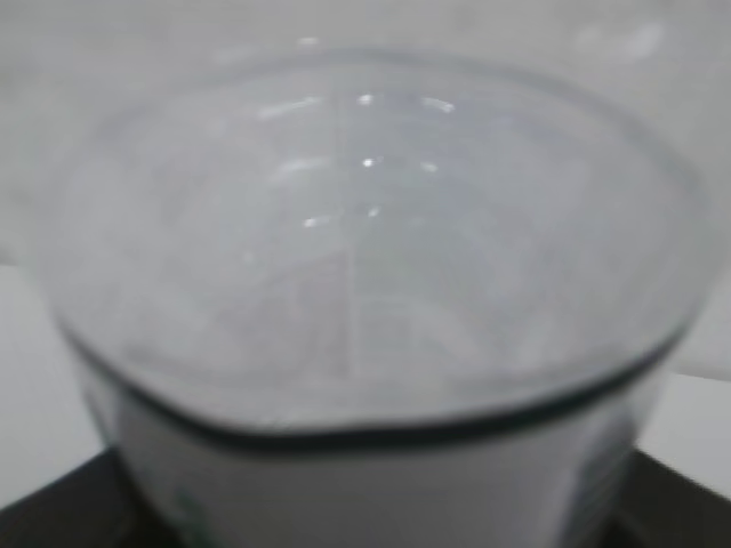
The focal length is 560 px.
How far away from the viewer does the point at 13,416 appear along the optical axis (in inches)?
12.90

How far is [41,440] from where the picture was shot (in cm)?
31.5

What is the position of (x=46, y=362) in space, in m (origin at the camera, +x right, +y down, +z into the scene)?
(-0.210, 0.071, 0.369)

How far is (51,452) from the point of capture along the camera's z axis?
12.13 inches

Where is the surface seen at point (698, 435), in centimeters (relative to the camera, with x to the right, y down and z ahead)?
(21.7, 12.0, 37.1)

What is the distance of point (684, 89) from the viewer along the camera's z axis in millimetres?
372

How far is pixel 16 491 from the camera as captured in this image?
0.936ft

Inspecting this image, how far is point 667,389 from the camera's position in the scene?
1.346 ft

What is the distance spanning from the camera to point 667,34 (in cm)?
36.0

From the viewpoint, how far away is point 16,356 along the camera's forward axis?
0.372 meters

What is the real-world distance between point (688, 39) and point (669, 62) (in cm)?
1.6

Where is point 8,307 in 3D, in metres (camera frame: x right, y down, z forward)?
(-0.265, 0.040, 0.416)

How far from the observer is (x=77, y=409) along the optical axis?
338mm
